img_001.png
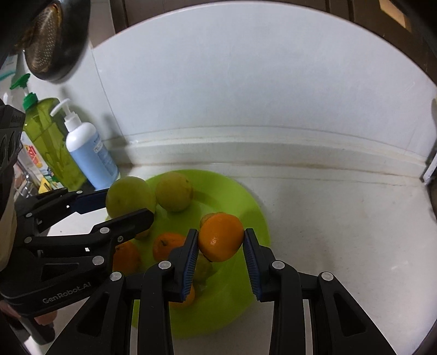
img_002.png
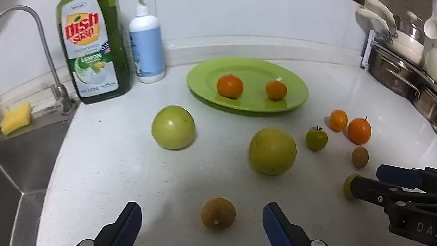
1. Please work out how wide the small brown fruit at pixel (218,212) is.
roughly 29 millimetres
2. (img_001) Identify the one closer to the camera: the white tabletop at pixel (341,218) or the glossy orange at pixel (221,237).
The glossy orange, it seems.
